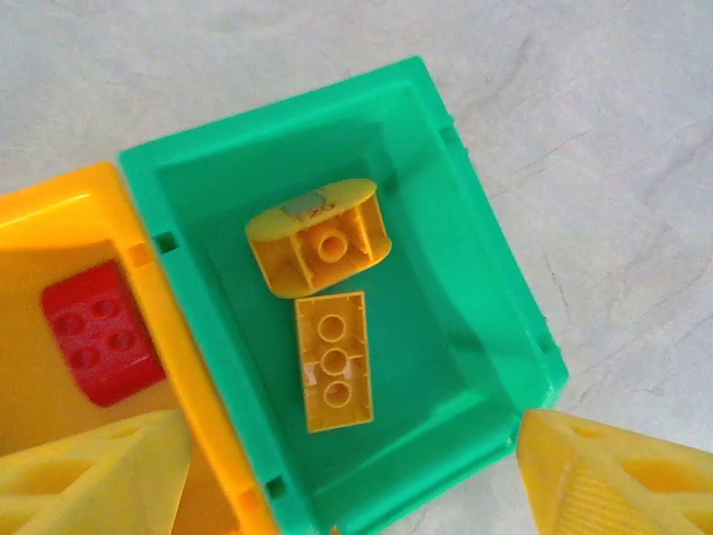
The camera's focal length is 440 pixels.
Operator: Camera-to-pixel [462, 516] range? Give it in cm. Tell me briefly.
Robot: Approximately 23.5 cm.
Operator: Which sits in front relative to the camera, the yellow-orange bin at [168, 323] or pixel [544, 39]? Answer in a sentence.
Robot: The yellow-orange bin at [168, 323] is nearer.
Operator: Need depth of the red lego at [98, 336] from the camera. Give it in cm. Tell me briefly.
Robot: Looks like 19.0 cm.
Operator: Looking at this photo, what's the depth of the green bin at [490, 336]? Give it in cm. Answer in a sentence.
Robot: It's about 19.5 cm away.
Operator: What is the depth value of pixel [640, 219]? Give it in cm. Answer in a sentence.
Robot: I'd estimate 27.7 cm.
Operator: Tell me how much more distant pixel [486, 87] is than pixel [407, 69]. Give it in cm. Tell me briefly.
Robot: Looks like 9.6 cm.
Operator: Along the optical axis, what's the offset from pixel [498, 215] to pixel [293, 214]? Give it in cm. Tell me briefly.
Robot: Close to -5.6 cm.
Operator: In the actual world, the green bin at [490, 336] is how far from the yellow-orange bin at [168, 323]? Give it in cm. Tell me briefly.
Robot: Looks like 13.3 cm.
